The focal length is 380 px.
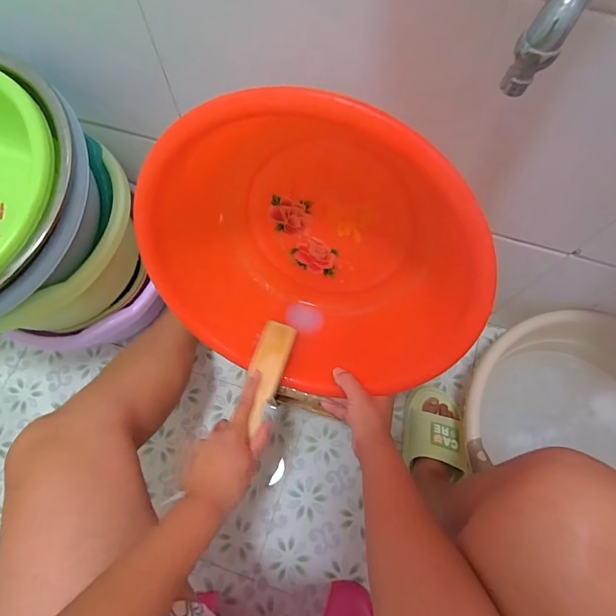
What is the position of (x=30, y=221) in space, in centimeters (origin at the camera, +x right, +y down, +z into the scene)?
(-30.4, -9.5, 42.1)

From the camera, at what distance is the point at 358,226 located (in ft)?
1.566

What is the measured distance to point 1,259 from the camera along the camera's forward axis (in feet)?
1.353

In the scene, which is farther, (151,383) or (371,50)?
(151,383)

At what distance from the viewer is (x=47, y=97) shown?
0.472m

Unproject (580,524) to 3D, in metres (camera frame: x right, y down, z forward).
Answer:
(0.194, 0.154, 0.273)

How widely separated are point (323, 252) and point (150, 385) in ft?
0.953

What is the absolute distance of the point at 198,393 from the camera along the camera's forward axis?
30.79 inches

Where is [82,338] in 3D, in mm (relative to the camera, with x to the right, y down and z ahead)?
(-397, 54, 675)

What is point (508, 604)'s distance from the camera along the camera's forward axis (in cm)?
27.7

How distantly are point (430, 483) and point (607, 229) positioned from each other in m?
0.461

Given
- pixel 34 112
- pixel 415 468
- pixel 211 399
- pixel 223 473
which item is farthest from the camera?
pixel 211 399

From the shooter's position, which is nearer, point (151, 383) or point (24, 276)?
point (24, 276)

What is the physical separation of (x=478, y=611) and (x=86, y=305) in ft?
1.947

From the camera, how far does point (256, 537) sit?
0.697m

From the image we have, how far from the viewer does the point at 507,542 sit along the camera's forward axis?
11.57 inches

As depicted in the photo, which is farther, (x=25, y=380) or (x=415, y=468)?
(x=25, y=380)

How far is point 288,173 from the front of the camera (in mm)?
462

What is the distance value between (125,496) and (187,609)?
5.14 inches

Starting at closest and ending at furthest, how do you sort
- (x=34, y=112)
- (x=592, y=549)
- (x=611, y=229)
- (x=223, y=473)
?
(x=592, y=549) < (x=223, y=473) < (x=34, y=112) < (x=611, y=229)

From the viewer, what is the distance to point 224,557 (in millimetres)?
687

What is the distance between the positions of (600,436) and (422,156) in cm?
72.3

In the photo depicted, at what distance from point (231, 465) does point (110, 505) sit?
0.132 meters
